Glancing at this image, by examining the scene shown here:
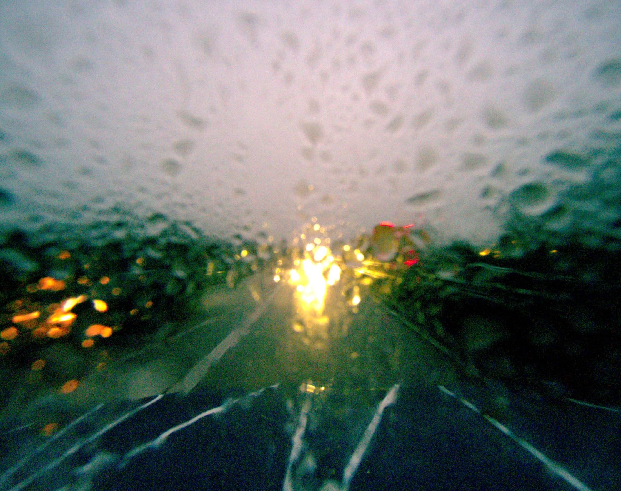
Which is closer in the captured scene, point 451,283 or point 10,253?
point 451,283

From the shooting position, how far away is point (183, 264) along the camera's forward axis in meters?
20.7

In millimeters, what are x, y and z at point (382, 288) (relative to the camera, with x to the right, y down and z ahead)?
(3122, 1845, 10753)

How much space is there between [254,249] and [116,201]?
33.0 meters

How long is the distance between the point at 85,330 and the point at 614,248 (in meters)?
24.3

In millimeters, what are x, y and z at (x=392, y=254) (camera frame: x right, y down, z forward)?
(6280, 678, 19286)

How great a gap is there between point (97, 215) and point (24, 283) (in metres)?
5.68

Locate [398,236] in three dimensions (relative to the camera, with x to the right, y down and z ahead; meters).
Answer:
(6.83, -0.69, 19.56)

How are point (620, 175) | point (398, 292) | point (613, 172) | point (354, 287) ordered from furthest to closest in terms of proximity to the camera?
point (613, 172)
point (620, 175)
point (354, 287)
point (398, 292)

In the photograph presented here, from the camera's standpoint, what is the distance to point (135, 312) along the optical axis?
6020 mm

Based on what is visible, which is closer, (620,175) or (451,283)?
(451,283)

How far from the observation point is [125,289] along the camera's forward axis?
7449mm

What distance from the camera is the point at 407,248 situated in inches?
767

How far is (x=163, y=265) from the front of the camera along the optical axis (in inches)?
677

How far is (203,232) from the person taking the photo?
68773 mm

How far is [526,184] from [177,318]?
54.0 meters

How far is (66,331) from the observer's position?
5012mm

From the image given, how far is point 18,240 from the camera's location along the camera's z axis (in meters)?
10.1

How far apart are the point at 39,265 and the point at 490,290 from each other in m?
17.0

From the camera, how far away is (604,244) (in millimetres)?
15092

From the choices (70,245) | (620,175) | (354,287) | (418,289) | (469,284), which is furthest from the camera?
(620,175)

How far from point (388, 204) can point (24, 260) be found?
67.0ft
